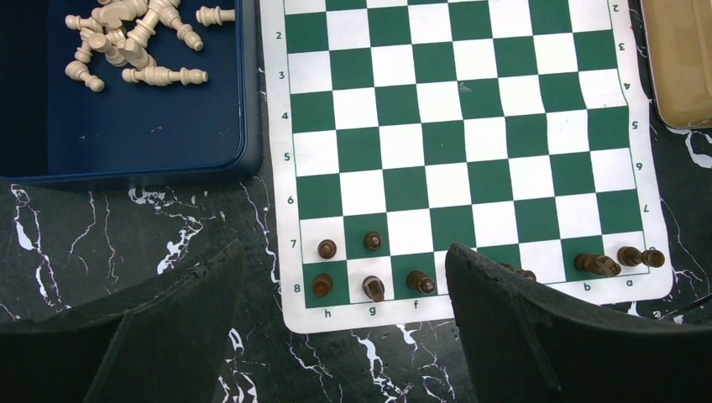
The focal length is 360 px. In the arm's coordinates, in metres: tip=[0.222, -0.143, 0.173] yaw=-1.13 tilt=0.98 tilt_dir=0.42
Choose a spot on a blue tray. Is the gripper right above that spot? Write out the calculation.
Blue tray: at (139, 134)
Going straight down, the gripper lands at: (340, 245)
Error right in the picture: about -0.173 m
Error up in the picture: about 0.094 m
Picture right, in the arm's axes = (cos(yaw), sin(yaw)) = (cos(-1.13), sin(-1.13)) = (0.427, -0.904)
Picture up, in the arm's axes = (-sin(yaw), cos(yaw)) = (0.904, 0.427)
Move = error right * picture right + error up * picture up = -0.173 * (0.427, -0.904) + 0.094 * (0.904, 0.427) = (0.011, 0.197) m
New position = tip + move = (0.222, -0.143) + (0.011, 0.197) = (0.233, 0.054) m
Length of the move = sqrt(0.011^2 + 0.197^2) = 0.197 m
Lined up (within 0.02 m)? 0.197 >= 0.02, so no
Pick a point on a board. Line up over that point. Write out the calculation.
Board: at (458, 109)
Going straight down, the gripper lands at: (340, 245)
Error right in the picture: about 0.102 m
Error up in the picture: about 0.118 m
Picture right, in the arm's axes = (cos(yaw), sin(yaw)) = (cos(-1.13), sin(-1.13)) = (0.427, -0.904)
Picture up, in the arm's axes = (-sin(yaw), cos(yaw)) = (0.904, 0.427)
Move = error right * picture right + error up * picture up = 0.102 * (0.427, -0.904) + 0.118 * (0.904, 0.427) = (0.150, -0.042) m
New position = tip + move = (0.222, -0.143) + (0.150, -0.042) = (0.372, -0.185) m
Length of the move = sqrt(0.150^2 + (-0.042)^2) = 0.156 m
Lined up before moving (within 0.02 m)? 0.156 >= 0.02, so no
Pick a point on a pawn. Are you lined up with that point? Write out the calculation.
Pawn: at (77, 70)
Going straight down, the gripper lands at: (340, 245)
Error right in the picture: about -0.221 m
Error up in the picture: about 0.144 m
Picture right, in the arm's axes = (cos(yaw), sin(yaw)) = (cos(-1.13), sin(-1.13)) = (0.427, -0.904)
Picture up, in the arm's axes = (-sin(yaw), cos(yaw)) = (0.904, 0.427)
Move = error right * picture right + error up * picture up = -0.221 * (0.427, -0.904) + 0.144 * (0.904, 0.427) = (0.036, 0.261) m
New position = tip + move = (0.222, -0.143) + (0.036, 0.261) = (0.258, 0.118) m
Length of the move = sqrt(0.036^2 + 0.261^2) = 0.263 m
Lined up (within 0.02 m)? 0.263 >= 0.02, so no
